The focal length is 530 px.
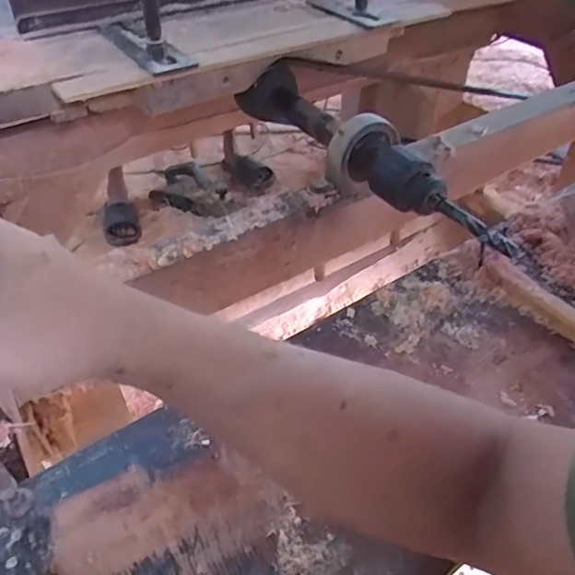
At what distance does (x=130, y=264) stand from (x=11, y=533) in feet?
0.908

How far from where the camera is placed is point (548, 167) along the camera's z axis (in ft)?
5.168

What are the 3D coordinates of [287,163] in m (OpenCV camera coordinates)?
(-0.002, -0.433, 1.835)

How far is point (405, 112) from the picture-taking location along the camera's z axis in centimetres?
140.5

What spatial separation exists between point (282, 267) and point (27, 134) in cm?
45.8

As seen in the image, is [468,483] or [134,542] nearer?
[468,483]

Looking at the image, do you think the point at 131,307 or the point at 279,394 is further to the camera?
the point at 279,394

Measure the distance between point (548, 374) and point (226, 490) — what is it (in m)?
0.297

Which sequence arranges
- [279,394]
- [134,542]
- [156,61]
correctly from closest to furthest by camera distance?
1. [279,394]
2. [134,542]
3. [156,61]

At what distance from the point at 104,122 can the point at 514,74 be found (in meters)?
2.070

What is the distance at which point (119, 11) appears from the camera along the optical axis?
2.647 ft

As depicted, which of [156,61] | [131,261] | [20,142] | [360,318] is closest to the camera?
[360,318]

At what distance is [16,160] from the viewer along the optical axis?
31.93 inches

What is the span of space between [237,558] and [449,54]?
1187 millimetres

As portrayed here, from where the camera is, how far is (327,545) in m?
0.363

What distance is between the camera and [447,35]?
1.167m

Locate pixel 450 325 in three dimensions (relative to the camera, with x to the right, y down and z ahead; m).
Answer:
(0.156, 0.037, 0.505)

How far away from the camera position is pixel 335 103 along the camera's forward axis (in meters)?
2.018

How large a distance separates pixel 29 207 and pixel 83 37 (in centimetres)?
28.6

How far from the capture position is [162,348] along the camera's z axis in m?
0.254

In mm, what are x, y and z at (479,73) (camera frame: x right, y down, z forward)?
(835, -931, 2283)

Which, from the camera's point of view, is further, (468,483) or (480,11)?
(480,11)

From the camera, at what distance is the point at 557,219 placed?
1.934 ft
